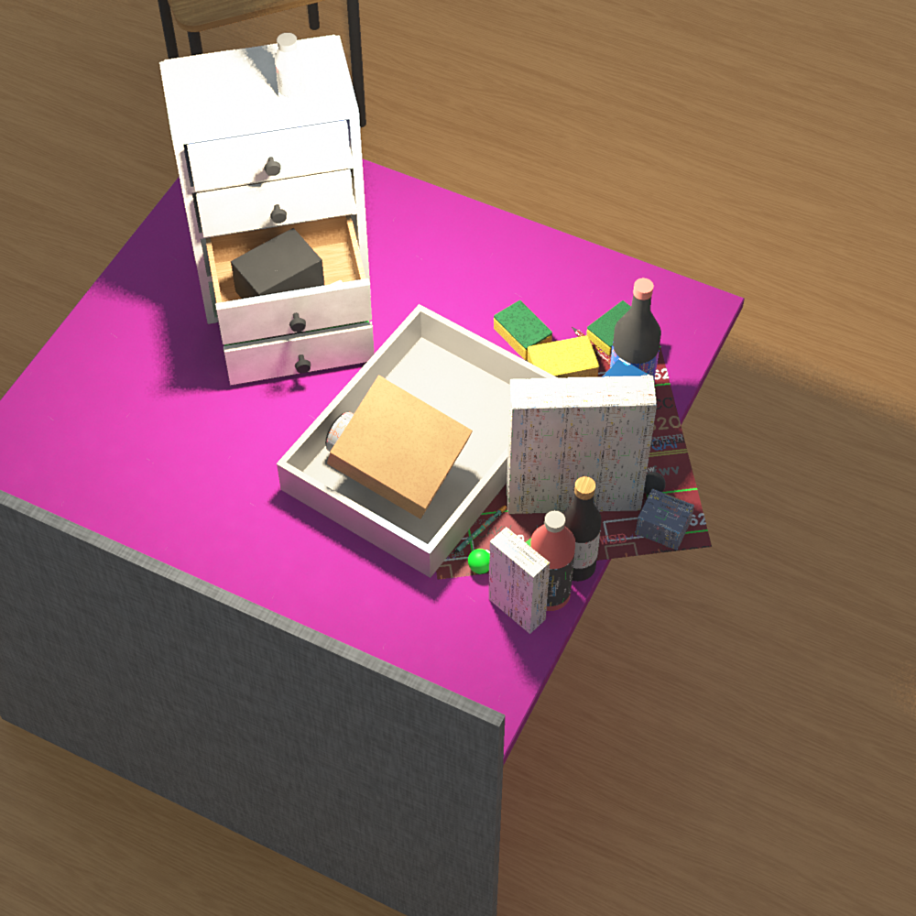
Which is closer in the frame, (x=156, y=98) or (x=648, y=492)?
(x=648, y=492)

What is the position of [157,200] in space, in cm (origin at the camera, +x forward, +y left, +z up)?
(428.8, 73.1, 62.6)

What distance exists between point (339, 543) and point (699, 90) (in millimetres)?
2130

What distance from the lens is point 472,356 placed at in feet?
9.934

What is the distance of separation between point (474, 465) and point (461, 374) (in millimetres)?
192

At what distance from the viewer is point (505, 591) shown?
8.914 feet

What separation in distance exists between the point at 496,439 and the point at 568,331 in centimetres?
26.6

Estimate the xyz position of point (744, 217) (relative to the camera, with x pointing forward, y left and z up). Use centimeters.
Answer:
(425.1, -68.9, 57.9)

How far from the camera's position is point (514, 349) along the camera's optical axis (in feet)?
10.056

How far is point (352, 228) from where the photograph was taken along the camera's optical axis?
2.961 m

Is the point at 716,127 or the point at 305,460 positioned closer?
the point at 305,460

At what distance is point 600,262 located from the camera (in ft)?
10.434

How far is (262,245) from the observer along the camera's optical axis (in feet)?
9.625

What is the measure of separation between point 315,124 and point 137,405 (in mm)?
564

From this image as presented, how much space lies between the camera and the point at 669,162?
4.354 meters

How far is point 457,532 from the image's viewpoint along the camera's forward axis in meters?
2.816
